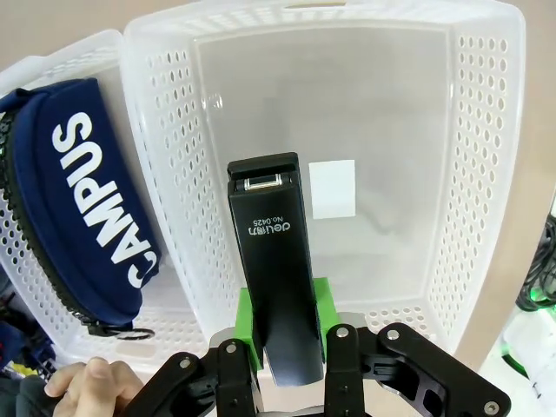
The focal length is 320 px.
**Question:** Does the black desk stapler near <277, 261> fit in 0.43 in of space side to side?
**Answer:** Nope.

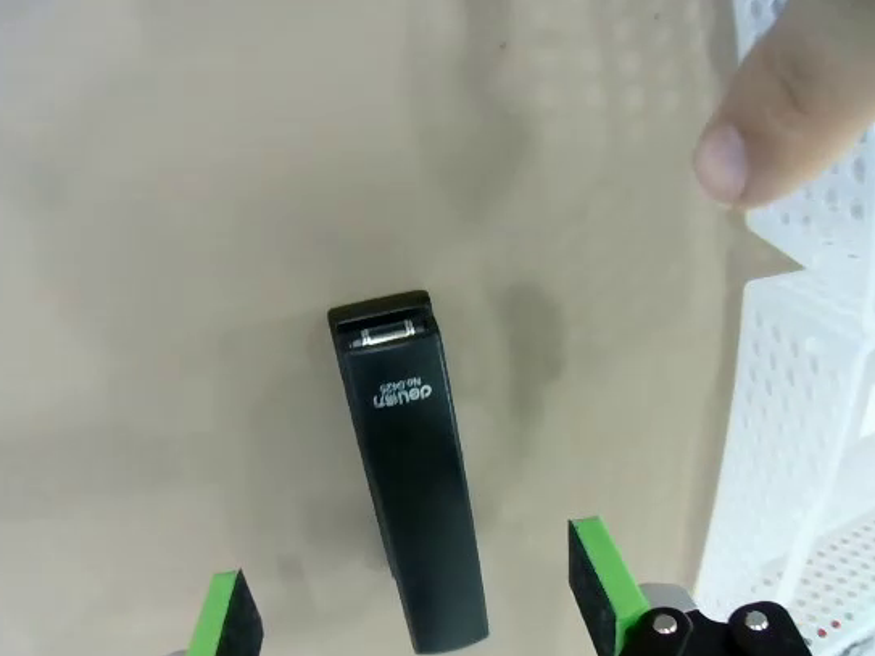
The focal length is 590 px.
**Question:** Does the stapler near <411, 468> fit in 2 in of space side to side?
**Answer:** Yep.

